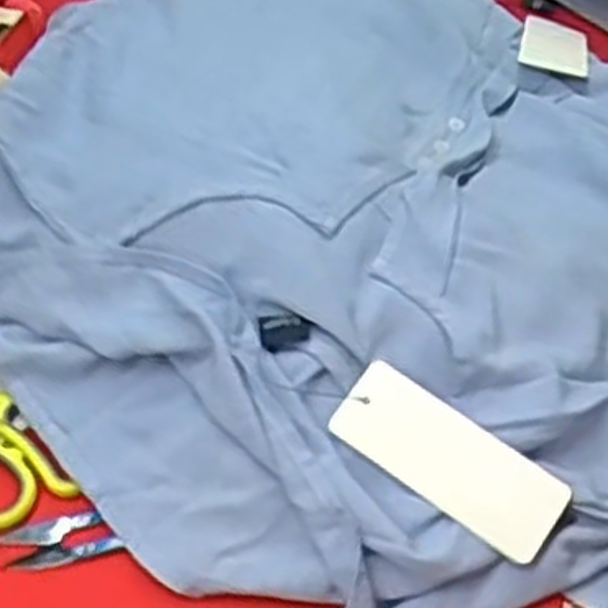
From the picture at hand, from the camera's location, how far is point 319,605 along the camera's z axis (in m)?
0.549

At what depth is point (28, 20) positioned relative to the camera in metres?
0.659

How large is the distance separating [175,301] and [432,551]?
18.5 cm

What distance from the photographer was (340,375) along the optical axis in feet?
1.898

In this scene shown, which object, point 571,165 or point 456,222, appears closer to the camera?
point 456,222

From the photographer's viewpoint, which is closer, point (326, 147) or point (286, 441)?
point (286, 441)

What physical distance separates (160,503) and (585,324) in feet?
0.812

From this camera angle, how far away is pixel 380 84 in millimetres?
675

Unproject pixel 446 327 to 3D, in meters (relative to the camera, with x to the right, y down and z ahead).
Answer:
(0.076, 0.013, 0.590)

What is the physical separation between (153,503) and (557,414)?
211 millimetres

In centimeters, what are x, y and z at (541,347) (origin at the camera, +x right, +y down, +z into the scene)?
(12.8, 2.3, 59.4)

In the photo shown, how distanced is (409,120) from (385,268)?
116 mm

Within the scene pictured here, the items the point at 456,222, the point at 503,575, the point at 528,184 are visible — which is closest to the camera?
the point at 503,575

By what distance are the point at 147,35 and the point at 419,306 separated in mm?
235

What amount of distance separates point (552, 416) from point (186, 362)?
0.634 ft

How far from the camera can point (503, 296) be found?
1.980 feet

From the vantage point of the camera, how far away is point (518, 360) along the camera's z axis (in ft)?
1.915

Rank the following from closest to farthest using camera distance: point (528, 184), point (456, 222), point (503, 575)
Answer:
point (503, 575) → point (456, 222) → point (528, 184)

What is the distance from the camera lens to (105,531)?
1.866 feet

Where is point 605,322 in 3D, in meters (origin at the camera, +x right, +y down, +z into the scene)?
(0.169, 0.011, 0.616)

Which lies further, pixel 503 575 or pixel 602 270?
pixel 602 270

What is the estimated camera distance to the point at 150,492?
1.898 ft

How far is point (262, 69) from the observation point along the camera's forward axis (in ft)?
2.134
